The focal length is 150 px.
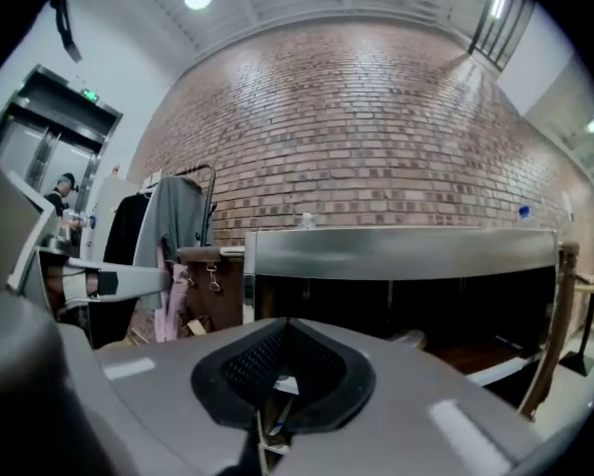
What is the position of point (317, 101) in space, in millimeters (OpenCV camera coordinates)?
(149, -936, 842)

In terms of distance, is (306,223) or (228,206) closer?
(306,223)

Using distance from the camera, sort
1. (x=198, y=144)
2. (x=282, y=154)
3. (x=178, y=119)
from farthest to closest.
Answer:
1. (x=178, y=119)
2. (x=198, y=144)
3. (x=282, y=154)

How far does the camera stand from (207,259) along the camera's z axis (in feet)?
0.994

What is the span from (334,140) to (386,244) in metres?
0.804

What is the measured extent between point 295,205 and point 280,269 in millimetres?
564

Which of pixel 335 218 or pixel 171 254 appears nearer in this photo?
pixel 171 254

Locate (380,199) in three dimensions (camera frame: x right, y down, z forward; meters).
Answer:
(0.399, -0.185, 0.665)

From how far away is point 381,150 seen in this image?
2.286ft

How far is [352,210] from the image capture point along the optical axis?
690mm

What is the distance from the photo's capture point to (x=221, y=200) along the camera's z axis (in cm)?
88.8

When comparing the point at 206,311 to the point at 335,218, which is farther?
the point at 335,218

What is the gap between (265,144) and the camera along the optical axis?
873 mm

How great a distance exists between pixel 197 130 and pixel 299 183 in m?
1.261

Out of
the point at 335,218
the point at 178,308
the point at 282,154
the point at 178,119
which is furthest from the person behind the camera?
the point at 178,119

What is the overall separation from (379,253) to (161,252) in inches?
26.89

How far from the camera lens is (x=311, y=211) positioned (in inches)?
28.99

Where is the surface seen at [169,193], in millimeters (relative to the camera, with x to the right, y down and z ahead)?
(-514, -185, 486)

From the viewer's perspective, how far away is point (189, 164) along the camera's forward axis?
41.05 inches

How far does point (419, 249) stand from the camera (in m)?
0.185

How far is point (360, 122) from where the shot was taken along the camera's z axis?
748 millimetres

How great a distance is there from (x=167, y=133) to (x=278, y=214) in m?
2.001
